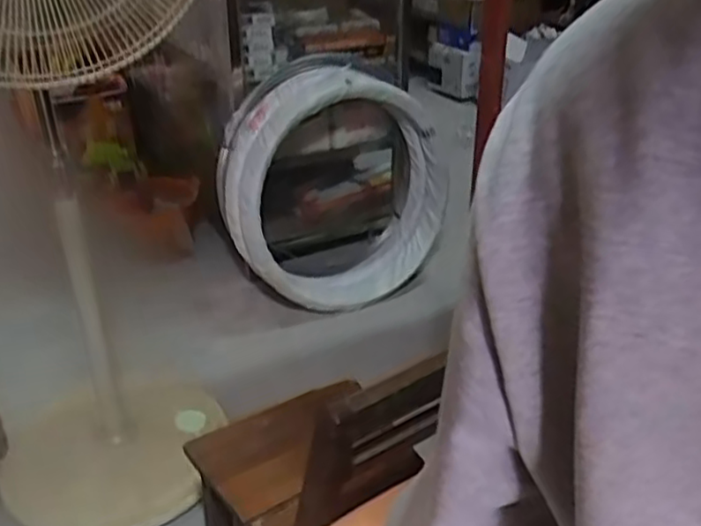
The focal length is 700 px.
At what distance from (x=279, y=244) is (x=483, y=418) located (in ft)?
5.715

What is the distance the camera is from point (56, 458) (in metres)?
1.261

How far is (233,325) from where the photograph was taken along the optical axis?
71.05 inches

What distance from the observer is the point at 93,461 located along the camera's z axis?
4.149ft

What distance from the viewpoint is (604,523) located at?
0.727 ft

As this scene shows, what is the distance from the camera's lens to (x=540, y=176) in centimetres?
24.7

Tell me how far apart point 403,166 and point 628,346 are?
1793 mm

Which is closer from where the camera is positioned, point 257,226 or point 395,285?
point 257,226

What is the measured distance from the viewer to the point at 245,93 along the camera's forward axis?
173.2cm

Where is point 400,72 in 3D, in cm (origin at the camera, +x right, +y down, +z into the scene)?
(13.0, -49.0, 179.8)

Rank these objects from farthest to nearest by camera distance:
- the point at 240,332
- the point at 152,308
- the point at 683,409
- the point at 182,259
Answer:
the point at 182,259 → the point at 240,332 → the point at 152,308 → the point at 683,409

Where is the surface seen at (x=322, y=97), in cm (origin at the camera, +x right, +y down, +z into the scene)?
(-6.3, -36.8, 155.3)

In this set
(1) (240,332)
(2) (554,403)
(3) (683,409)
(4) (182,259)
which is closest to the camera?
(3) (683,409)

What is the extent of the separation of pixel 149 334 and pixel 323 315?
1.532 ft

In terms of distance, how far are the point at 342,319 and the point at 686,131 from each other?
5.327 ft

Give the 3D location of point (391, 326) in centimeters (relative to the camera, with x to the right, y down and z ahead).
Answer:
(10.8, 16.7, 182.4)

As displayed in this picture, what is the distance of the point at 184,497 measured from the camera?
1264 millimetres

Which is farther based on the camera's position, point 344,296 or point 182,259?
point 182,259

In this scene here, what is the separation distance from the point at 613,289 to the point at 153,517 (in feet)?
3.856

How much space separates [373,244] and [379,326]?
0.316 metres

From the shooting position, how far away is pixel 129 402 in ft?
4.528

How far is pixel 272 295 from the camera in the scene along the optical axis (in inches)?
73.76

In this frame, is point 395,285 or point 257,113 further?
point 395,285
